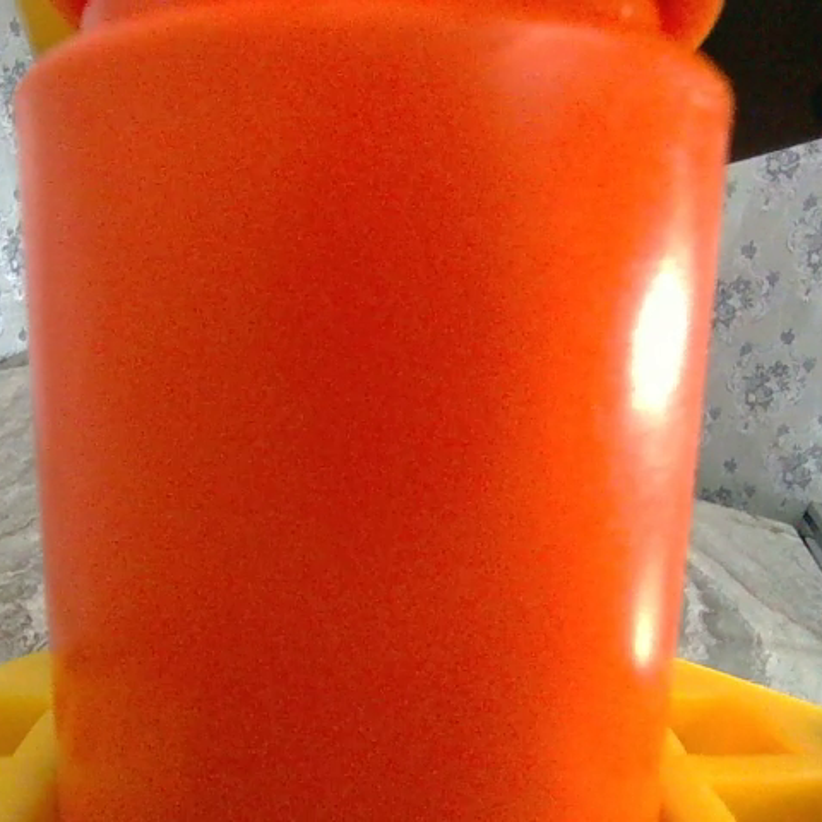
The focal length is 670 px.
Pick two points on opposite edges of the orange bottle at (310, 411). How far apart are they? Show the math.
Real size ≈ 4.9 cm
Edges: (36, 411), (697, 411)
Size in pixels = 697 − 36 = 661 px
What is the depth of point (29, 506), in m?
0.42
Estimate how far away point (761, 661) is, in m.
0.41
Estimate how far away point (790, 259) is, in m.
0.57
